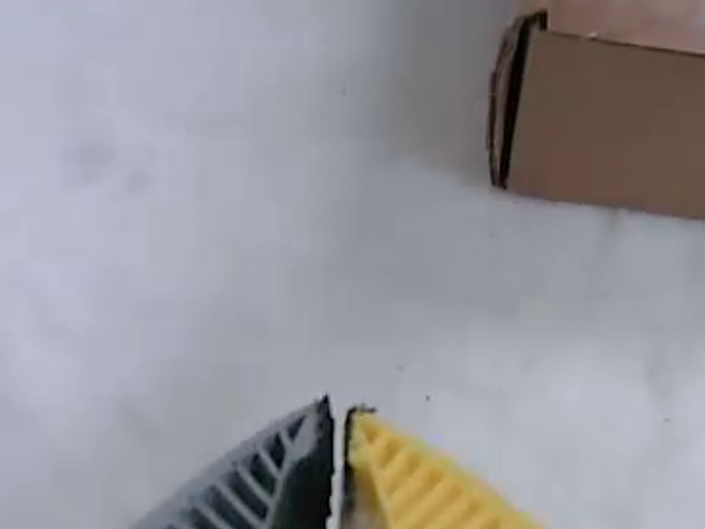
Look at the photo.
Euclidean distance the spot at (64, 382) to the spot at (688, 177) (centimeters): 13.1
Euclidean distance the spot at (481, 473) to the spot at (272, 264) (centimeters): 6.3
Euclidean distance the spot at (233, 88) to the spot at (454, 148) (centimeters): 5.6
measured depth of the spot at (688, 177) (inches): 6.7
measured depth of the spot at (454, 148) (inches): 7.9
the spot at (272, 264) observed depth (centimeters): 18.8
